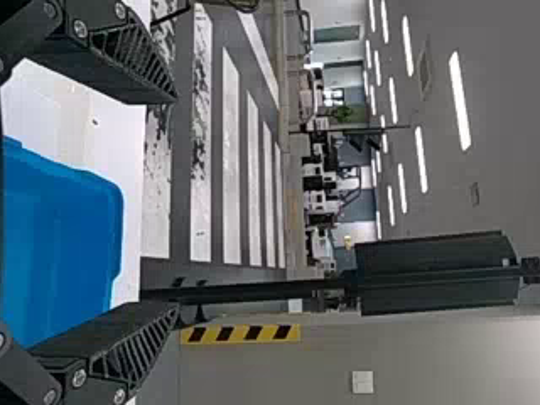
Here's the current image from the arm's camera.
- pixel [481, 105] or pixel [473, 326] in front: pixel [473, 326]
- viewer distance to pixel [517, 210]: 3.0 meters
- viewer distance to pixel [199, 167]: 3.0 meters
